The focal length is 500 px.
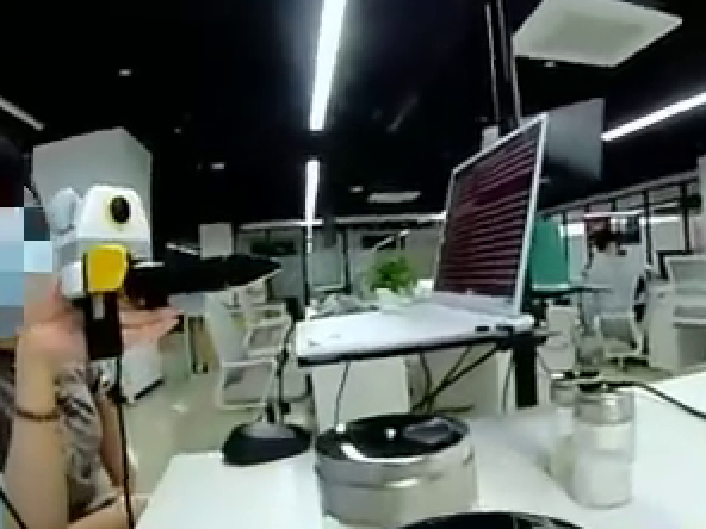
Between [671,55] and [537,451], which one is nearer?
[537,451]

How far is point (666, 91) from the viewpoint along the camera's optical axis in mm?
3641

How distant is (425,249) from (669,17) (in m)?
3.10

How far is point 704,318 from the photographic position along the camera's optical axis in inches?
116.62

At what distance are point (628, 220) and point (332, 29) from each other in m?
3.62

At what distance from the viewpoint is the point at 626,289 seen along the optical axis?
7.961 ft

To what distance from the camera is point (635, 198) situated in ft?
15.77

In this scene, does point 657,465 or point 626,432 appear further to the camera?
point 657,465

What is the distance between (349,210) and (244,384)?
2937 mm

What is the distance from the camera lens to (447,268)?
81.8 centimetres

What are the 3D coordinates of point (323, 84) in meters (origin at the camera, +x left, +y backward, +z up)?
(0.299, -3.919, 1.451)

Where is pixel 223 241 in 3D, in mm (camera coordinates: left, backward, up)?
(1450, -5463, 270)

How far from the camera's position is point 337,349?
0.51 meters

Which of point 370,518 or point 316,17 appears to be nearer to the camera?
point 370,518

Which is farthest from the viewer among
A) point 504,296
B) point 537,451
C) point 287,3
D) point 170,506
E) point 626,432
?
point 287,3

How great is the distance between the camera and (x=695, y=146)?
4.39m

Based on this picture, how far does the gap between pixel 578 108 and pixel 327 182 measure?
12.058ft

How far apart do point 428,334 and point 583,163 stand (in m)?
1.50

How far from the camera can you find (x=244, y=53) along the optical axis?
3498mm

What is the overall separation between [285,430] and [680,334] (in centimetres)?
368.1

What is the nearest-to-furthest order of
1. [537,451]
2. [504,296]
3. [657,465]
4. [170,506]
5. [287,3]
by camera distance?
[657,465], [170,506], [537,451], [504,296], [287,3]

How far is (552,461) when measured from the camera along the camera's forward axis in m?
0.38

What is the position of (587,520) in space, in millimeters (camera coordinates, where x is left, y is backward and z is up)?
(-154, -284, -176)
